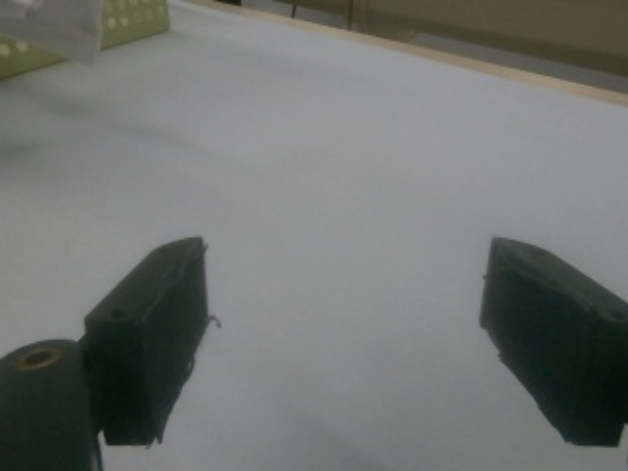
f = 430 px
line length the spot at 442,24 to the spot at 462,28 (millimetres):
75
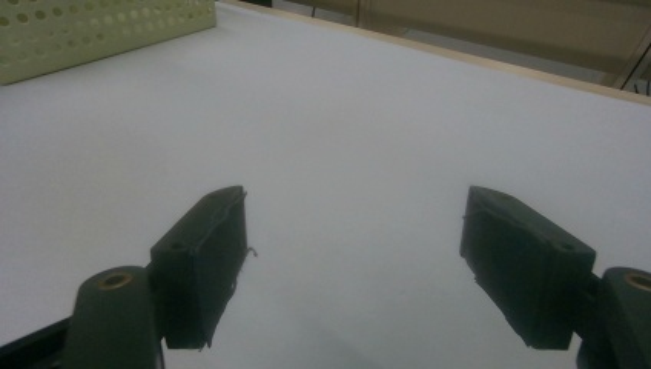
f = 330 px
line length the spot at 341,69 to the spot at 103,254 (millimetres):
292
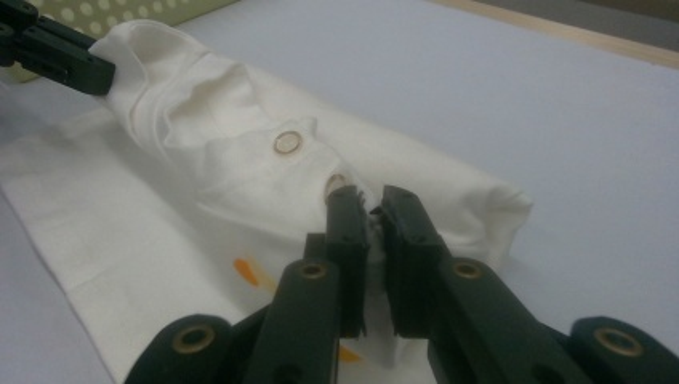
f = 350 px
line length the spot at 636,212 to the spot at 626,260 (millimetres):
38
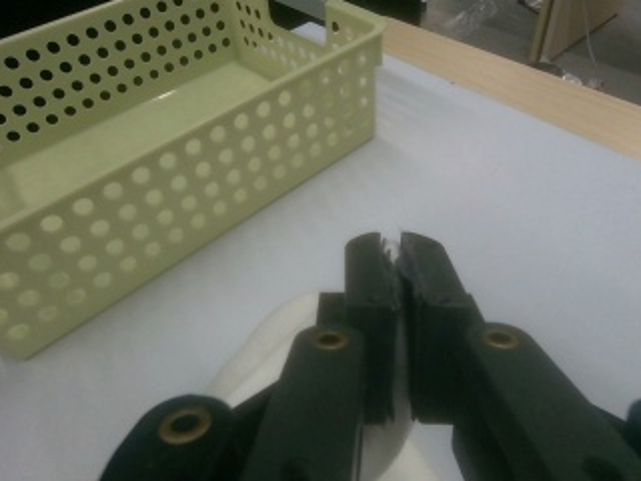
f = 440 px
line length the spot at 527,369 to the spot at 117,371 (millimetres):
223
